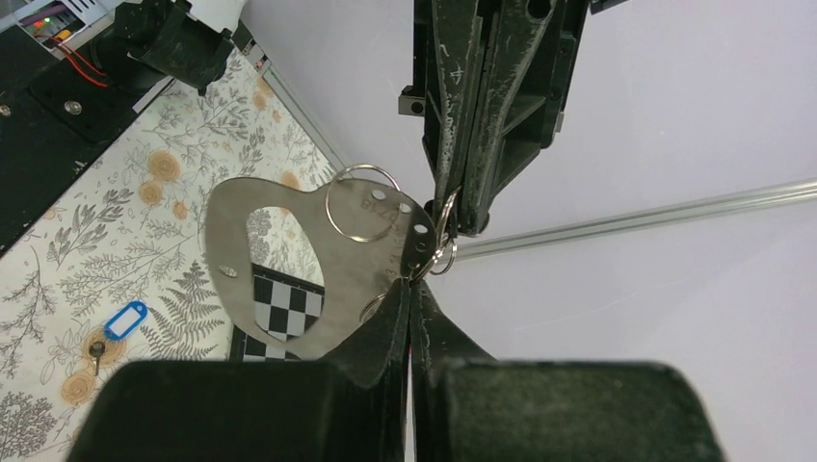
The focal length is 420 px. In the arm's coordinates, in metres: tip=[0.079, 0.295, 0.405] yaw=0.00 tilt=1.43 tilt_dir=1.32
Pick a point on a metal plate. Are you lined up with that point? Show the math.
Metal plate: pixel (361, 265)
Where the gripper would land if lowered straight down: (353, 296)
Offset right in the picture ≈ -0.007 m
Offset up in the picture ≈ 0.009 m
Picture right, in the arm's axes = (cos(yaw), sin(yaw)) = (cos(0.00), sin(0.00)) = (1.000, 0.000)
Picture up, in the arm's axes = (-sin(yaw), cos(yaw)) = (0.000, 1.000)
Move = offset right * picture right + offset up * picture up = -0.007 * (1.000, 0.000) + 0.009 * (0.000, 1.000) = (-0.007, 0.009) m
Target = tip + move = (0.079, 0.295) + (-0.007, 0.009) = (0.072, 0.304) m
Distance to move = sqrt((-0.007)^2 + 0.009^2) = 0.011 m
Lined up (within 0.02 m)? 0.011 < 0.02, so yes
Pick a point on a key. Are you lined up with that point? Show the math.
Key: pixel (97, 346)
Where the gripper would land if lowered straight down: (353, 296)
Offset right in the picture ≈ 0.084 m (measured in the arm's xy plane; from this camera angle, the point appears left of the landing spot)
Offset up in the picture ≈ 0.018 m (measured in the arm's xy plane; from this camera angle, the point appears below the landing spot)
Picture right, in the arm's axes = (cos(yaw), sin(yaw)) = (cos(0.00), sin(0.00)) = (1.000, 0.000)
Picture up, in the arm's axes = (-sin(yaw), cos(yaw)) = (0.000, 1.000)
Move = offset right * picture right + offset up * picture up = 0.084 * (1.000, 0.000) + 0.018 * (0.000, 1.000) = (0.084, 0.018) m
Target = tip + move = (0.079, 0.295) + (0.084, 0.018) = (0.163, 0.313) m
Distance to move = sqrt(0.084^2 + 0.018^2) = 0.086 m
Lined up (within 0.02 m)? 0.086 >= 0.02, so no
